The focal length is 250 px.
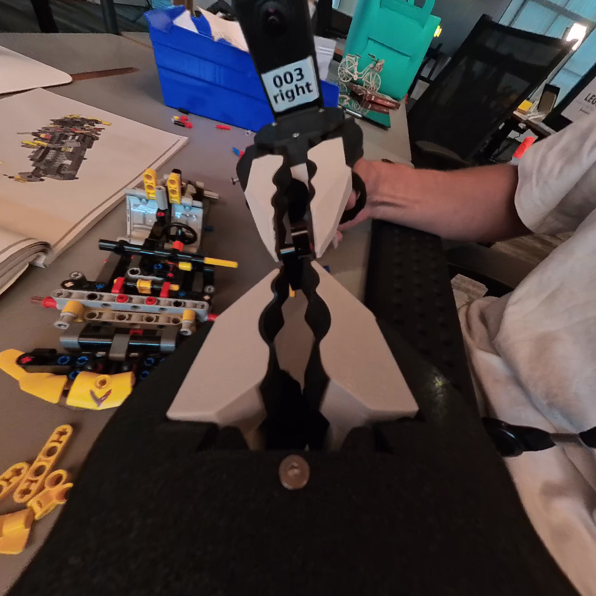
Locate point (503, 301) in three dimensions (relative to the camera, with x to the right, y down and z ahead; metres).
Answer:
(0.238, 0.004, 0.289)

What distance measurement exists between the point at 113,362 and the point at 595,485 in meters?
0.332

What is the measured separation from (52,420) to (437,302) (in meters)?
0.308

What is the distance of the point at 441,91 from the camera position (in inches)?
42.96

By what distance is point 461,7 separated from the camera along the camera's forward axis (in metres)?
4.198

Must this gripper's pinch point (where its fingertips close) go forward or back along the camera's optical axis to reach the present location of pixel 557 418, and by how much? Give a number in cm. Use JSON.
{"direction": "forward", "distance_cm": 5.1}

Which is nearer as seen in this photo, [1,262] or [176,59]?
[1,262]

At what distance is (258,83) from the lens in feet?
1.274

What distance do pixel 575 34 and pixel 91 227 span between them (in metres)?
7.140

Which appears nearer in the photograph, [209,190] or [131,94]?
[209,190]

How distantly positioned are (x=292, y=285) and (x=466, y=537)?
11.3 cm

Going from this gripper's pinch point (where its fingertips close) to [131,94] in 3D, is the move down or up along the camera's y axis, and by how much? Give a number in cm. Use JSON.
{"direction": "up", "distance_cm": 31.6}

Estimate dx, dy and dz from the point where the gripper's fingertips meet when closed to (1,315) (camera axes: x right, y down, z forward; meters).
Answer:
(-0.187, 0.026, 0.005)

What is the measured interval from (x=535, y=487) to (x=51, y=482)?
1.026ft

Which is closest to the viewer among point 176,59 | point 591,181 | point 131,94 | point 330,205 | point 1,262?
point 330,205

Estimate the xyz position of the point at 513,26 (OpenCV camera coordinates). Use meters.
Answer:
(4.005, -5.049, 4.646)

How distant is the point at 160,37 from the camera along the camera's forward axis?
13.56 inches

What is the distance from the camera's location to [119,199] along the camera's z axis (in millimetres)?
247

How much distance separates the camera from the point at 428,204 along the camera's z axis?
0.975ft

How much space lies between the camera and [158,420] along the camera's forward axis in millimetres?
62

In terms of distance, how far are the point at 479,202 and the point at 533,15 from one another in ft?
24.661

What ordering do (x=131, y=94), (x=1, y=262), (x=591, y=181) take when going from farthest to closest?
(x=131, y=94), (x=591, y=181), (x=1, y=262)

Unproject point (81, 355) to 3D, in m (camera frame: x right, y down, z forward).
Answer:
(-0.117, 0.031, 0.136)

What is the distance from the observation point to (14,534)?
0.105 metres

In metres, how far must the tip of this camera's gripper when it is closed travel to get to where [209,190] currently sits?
0.191

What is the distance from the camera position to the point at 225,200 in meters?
0.298

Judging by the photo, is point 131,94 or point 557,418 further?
point 131,94
